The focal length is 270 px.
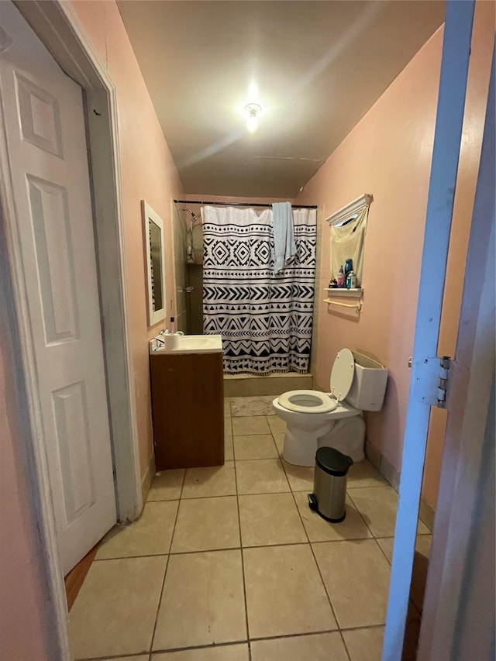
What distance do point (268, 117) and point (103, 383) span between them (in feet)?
6.80

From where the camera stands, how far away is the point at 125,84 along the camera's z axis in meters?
1.32

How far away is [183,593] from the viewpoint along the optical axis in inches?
42.3

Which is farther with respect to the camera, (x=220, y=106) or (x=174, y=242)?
(x=174, y=242)

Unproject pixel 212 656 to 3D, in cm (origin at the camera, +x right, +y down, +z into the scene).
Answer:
(-12, 109, 90)

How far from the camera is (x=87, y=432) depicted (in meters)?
1.19

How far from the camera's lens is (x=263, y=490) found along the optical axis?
64.2 inches

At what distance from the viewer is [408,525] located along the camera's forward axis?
0.62 m

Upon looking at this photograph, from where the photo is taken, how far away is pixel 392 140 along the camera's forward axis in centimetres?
161

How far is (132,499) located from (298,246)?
259cm

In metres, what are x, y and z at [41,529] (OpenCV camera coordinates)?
(-0.53, 0.51, 0.69)

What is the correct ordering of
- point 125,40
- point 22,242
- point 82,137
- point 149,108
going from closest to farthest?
1. point 22,242
2. point 82,137
3. point 125,40
4. point 149,108

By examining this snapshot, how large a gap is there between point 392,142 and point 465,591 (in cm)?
201

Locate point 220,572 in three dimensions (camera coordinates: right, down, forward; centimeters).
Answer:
(-12, 104, 116)

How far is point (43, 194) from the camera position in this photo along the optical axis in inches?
36.8

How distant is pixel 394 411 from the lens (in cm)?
166

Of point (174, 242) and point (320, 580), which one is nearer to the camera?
point (320, 580)

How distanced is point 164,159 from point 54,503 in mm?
2412

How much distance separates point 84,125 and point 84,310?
2.49 feet

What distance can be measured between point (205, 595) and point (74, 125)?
1921 millimetres

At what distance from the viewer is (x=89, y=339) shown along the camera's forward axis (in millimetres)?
1174

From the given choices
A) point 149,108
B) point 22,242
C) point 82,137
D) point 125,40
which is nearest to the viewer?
point 22,242

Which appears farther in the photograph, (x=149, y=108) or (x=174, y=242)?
(x=174, y=242)
